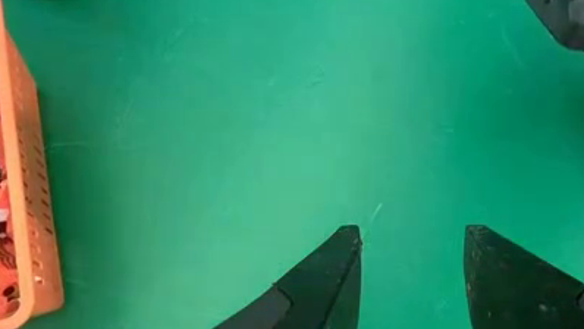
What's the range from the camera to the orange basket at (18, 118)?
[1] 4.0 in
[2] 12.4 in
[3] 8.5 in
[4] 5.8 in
3

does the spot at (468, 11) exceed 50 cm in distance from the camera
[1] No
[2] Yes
1

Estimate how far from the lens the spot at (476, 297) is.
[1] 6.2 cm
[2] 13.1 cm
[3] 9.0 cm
3

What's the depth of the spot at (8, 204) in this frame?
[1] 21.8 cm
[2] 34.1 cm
1

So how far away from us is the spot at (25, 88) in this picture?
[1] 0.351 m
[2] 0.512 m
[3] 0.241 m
3

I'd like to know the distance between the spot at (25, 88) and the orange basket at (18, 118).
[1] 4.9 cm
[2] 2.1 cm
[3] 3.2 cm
3

